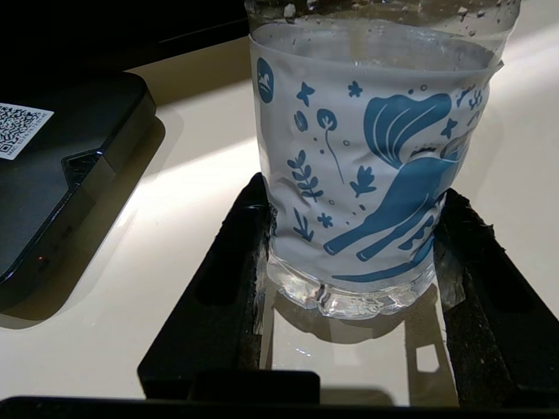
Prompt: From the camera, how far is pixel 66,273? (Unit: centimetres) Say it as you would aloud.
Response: Sixteen centimetres.

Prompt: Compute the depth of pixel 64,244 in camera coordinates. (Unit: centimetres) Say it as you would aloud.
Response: Fifteen centimetres.

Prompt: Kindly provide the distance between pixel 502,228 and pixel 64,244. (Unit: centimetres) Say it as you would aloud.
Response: Nineteen centimetres.

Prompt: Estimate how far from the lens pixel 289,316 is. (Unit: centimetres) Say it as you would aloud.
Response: Fifteen centimetres.

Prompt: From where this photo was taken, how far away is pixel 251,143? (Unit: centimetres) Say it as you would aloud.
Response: Twenty centimetres.

